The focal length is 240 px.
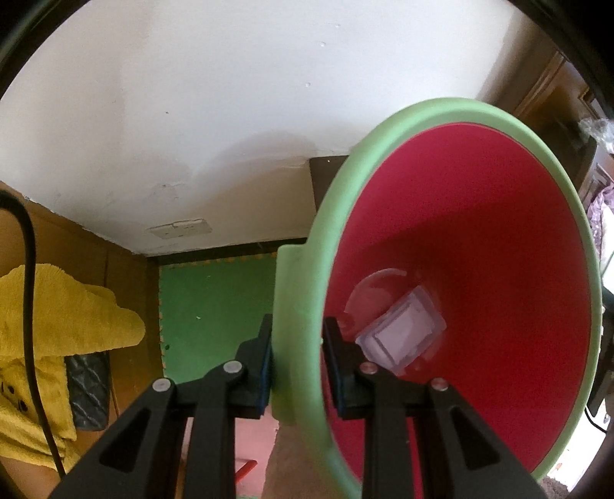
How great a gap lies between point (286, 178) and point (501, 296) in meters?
0.383

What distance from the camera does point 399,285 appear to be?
0.947 ft

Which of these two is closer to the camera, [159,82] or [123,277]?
[159,82]

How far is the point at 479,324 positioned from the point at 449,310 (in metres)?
0.048

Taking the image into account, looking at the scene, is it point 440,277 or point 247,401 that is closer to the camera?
point 247,401

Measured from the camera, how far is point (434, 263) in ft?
0.892

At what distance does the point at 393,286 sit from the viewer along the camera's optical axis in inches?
11.38

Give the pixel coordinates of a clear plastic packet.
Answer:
(403, 334)

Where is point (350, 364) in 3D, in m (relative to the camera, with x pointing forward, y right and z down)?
(0.081, 0.019, 0.038)

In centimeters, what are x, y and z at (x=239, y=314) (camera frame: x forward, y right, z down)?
(77.8, -20.0, 18.0)

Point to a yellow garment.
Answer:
(50,334)

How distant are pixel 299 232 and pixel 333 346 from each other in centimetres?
58.7

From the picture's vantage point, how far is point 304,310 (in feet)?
0.255

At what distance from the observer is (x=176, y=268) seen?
2.629 ft

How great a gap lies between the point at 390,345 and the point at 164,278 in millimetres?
815

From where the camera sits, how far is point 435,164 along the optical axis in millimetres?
123

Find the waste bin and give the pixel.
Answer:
[479,238]

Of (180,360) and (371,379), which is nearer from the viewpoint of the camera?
(371,379)

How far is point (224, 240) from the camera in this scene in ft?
2.156

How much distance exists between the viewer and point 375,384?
0.067m

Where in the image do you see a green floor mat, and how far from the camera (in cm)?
(215, 307), 77.7 cm
